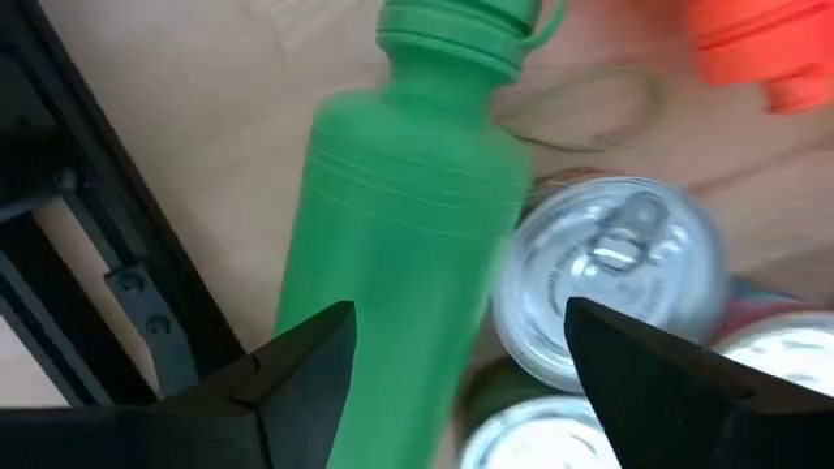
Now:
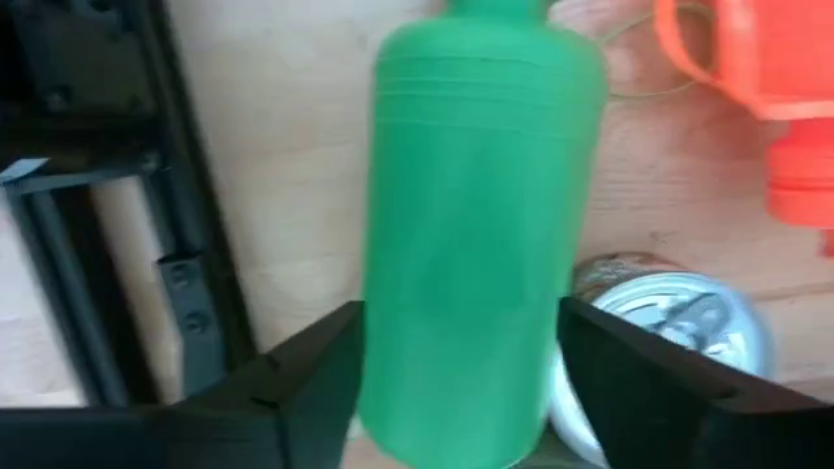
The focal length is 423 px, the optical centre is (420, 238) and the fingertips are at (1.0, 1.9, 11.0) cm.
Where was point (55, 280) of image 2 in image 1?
[15, 309]
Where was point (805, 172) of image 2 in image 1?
[730, 19]
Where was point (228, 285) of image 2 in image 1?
[187, 287]
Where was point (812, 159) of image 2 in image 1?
[733, 3]
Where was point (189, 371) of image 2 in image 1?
[164, 373]
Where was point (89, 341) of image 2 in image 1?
[59, 356]
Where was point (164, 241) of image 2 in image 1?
[105, 255]
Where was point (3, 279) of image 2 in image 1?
out of view
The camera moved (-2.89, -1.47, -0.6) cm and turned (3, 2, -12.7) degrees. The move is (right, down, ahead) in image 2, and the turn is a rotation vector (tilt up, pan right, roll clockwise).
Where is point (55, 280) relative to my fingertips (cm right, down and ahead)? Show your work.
Same point in image 1: (15, 309)
Lens distortion: small
Without the rotation = (15, 309) rotated by (-3, -2, 12.7) degrees = (-25, 238)
Disparity in x = -25 - 55 = -80 px
Pixels from centre = -25 - 420 = -445 px
Depth = (focal length * move right - pixels from centre * move ahead) / disparity = (423 * (-2.89) - (-445) * (-0.6)) / (-80) = (-1222.47 - 267) / (-80) = -1489.47 / (-80) = 18.6 cm
Right of the camera ~ -16.3 cm
Down from the camera ~ 1.9 cm
Offset = (right, down, depth) - fingertips = (-16.3, 1.9, 18.6) - (1.0, 1.9, 11.0) = (-17.3, 0.0, 7.6) cm
Between the fingers? no
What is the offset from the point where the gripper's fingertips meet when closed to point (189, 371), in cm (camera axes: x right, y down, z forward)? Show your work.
Same point in image 1: (164, 373)
Lens distortion: small
Without the rotation = (164, 373) rotated by (-3, -2, 12.7) degrees = (112, 337)
Disparity in x = 112 - 189 = -77 px
Pixels from centre = 112 - 420 = -308 px
Depth = (focal length * move right - pixels from centre * move ahead) / disparity = (423 * (-2.89) - (-308) * (-0.6)) / (-77) = (-1222.47 - 184.8) / (-77) = -1407.27 / (-77) = 18.3 cm
Right of the camera = (x - centre x) * depth / focal length = (189 - 420) * 18.3 / 423 = -10.0 cm
Down from the camera = (y - centre y) * depth / focal length = (371 - 238) * 18.3 / 423 = 5.8 cm
Offset = (right, down, depth) - fingertips = (-10.0, 5.8, 18.3) - (1.0, 1.9, 11.0) = (-11.0, 3.9, 7.3) cm
Between the fingers? no
